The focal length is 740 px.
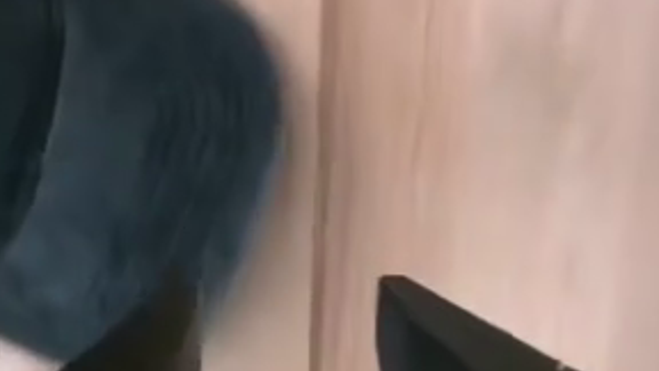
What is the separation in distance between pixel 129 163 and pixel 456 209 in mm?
107

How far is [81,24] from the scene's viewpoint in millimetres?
224

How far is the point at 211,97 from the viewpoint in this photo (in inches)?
9.19

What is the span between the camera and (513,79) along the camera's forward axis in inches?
9.46

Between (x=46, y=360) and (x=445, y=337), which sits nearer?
(x=445, y=337)

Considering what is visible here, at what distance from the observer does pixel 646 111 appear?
23.4cm

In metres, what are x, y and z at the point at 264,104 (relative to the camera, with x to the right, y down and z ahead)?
(-0.022, -0.026, 0.238)

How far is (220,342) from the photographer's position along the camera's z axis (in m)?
0.28

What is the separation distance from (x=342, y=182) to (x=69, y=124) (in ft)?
0.30

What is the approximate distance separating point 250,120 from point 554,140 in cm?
9.5

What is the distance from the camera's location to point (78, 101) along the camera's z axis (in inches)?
8.80

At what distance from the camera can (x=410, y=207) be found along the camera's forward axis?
254mm

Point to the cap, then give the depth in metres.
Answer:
[26, 131], 0.224 metres

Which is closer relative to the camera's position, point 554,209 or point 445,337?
point 445,337

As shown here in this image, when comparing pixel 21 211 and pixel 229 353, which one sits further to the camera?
pixel 229 353

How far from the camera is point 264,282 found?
26.9 cm

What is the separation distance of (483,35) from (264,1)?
0.238 ft

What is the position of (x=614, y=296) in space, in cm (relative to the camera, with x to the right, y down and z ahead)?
(8.8, 3.5, 24.5)
